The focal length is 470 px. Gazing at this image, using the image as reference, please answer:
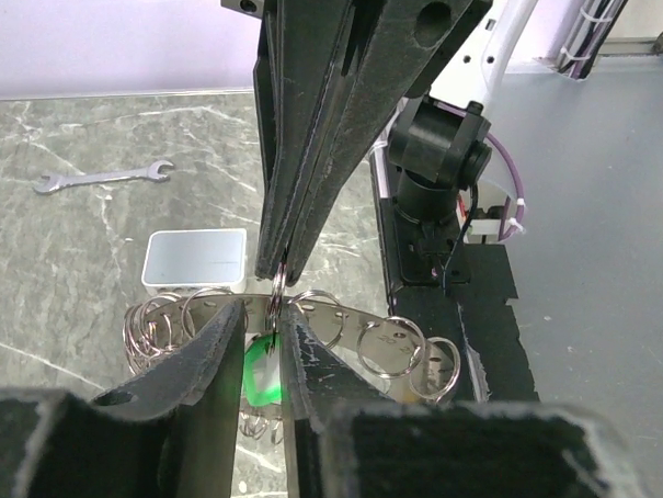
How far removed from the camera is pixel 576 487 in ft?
0.105

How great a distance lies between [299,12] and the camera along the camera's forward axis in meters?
0.107

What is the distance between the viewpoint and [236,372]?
0.394ft

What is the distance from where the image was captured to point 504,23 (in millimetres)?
391

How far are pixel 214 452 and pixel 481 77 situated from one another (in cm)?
39.5

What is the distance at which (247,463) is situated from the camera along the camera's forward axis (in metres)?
0.385

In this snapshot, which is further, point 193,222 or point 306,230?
point 193,222

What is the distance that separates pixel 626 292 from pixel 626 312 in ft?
0.077

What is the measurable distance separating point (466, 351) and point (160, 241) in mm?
323

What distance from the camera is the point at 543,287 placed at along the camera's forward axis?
1.623 ft

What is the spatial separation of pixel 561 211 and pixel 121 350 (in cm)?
49.3

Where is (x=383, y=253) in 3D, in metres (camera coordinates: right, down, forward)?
(0.053, 0.006, 0.513)

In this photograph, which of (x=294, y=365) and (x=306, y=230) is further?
(x=306, y=230)

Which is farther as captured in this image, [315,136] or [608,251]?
[608,251]

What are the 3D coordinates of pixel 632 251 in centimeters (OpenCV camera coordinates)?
(31.3, 0.3, 52.7)

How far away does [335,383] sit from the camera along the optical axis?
8.4cm

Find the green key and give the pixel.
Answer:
(261, 374)

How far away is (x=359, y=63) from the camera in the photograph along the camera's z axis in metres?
0.114
